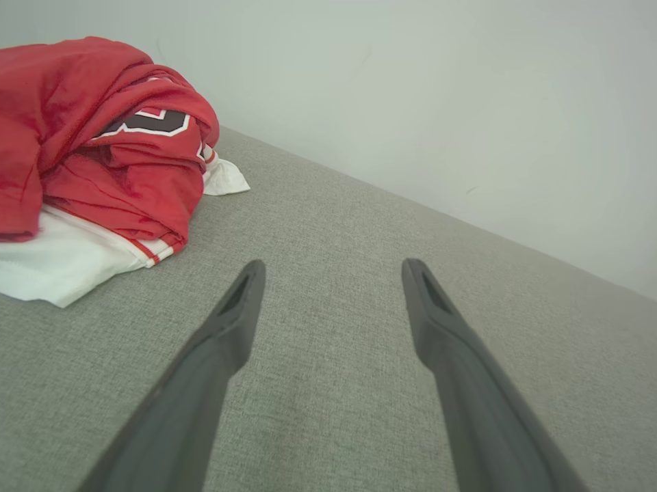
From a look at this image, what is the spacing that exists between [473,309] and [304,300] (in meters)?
0.159

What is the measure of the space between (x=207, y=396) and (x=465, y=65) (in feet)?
1.966

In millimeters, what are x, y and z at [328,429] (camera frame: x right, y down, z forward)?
(0, 102, 176)

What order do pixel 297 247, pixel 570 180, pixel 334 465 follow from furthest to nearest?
pixel 570 180 > pixel 297 247 > pixel 334 465

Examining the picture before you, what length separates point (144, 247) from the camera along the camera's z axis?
0.689 feet

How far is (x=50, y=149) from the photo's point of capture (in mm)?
211

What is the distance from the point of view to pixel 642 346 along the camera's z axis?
0.356 metres

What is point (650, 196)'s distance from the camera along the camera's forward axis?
585 millimetres

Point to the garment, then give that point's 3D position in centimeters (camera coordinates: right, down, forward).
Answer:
(42, 151), at (-18.6, -6.2, 20.8)

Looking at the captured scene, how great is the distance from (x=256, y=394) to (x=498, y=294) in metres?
0.260

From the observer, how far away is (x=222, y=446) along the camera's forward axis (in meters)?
0.155

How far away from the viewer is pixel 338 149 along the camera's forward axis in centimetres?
60.6

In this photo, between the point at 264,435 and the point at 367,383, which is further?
the point at 367,383

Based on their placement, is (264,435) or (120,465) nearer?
(120,465)

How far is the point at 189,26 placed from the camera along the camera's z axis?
527 millimetres

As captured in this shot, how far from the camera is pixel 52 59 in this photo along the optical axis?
0.209 meters

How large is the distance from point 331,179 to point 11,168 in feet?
0.967

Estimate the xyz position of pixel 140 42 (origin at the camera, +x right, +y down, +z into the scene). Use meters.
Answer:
(-0.313, -0.340, 0.544)
